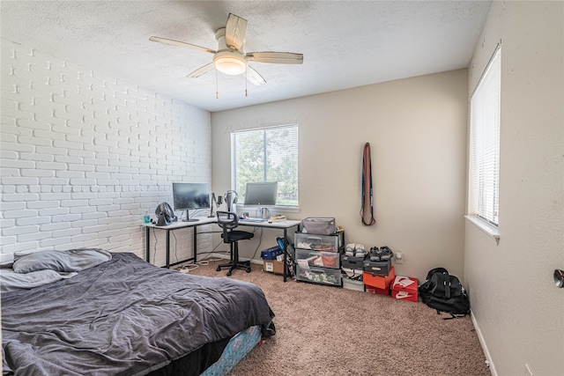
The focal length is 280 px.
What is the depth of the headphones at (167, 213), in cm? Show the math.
Endpoints: (166, 201), (166, 225)
Real size: about 29.2 cm
Apparent size = 225 - 201 = 24 px
Depth = focal length * real size / apparent size = 280 * 29.2 / 24 = 340.7 cm
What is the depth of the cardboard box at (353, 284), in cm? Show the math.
Endpoints: (342, 282), (364, 287)
Real size: about 26.2 cm
Apparent size = sqrt((364 - 342)^2 + (287 - 282)^2) = 23 px
Depth = focal length * real size / apparent size = 280 * 26.2 / 23 = 319.0 cm
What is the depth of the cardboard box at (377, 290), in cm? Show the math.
Endpoints: (364, 289), (390, 291)
Real size: about 28.9 cm
Apparent size = sqrt((390 - 364)^2 + (291 - 289)^2) = 26 px
Depth = focal length * real size / apparent size = 280 * 28.9 / 26 = 311.2 cm
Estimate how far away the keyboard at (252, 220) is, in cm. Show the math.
Endpoints: (239, 219), (265, 220)
Real size: about 37.1 cm
Apparent size = sqrt((265 - 239)^2 + (220 - 219)^2) = 26 px
Depth = focal length * real size / apparent size = 280 * 37.1 / 26 = 399.5 cm
